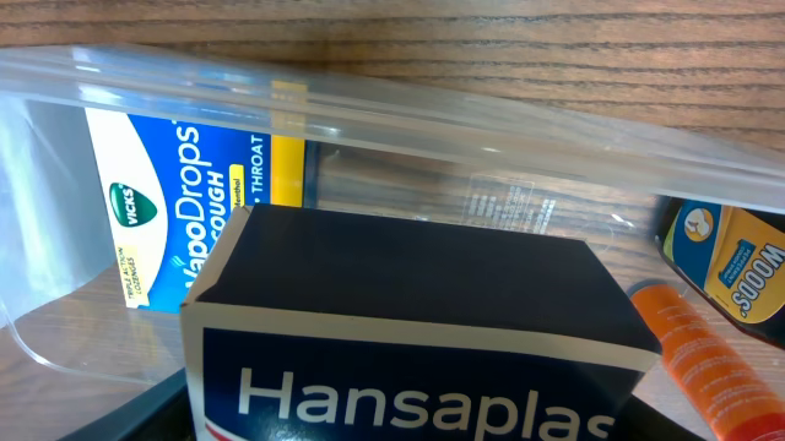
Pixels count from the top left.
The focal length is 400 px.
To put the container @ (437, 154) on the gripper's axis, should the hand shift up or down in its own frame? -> Up.
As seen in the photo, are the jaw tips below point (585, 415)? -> No.
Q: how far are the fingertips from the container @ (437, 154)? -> 10.7 cm.
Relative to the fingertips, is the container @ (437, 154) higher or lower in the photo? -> Higher.
